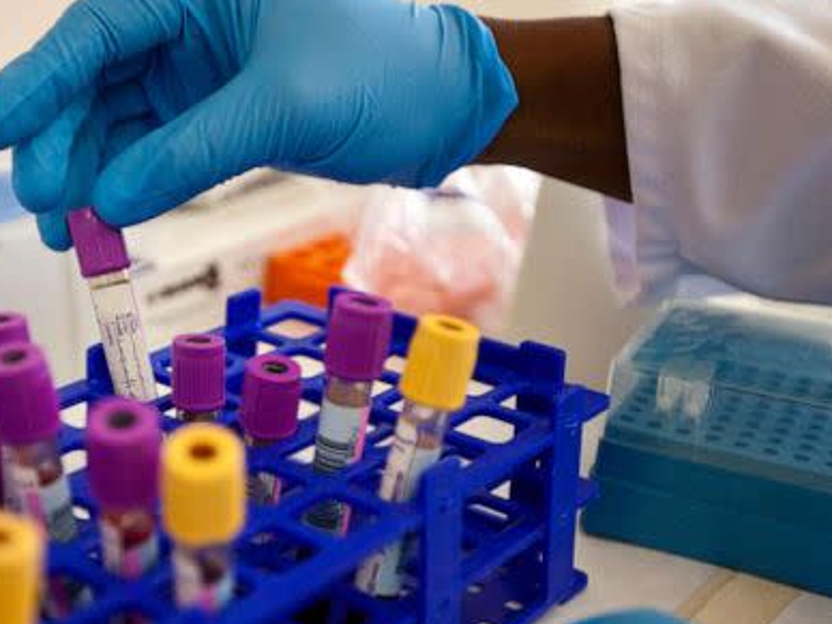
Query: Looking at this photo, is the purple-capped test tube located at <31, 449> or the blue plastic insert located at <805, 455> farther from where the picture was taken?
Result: The blue plastic insert, by depth.
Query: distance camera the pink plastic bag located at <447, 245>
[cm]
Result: Estimated at 77.7 centimetres.
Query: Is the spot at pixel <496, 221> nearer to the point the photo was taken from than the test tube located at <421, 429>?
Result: no
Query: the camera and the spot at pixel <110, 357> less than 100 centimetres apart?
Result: yes
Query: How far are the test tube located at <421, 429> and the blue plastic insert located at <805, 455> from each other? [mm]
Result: It comes to 155 millimetres.
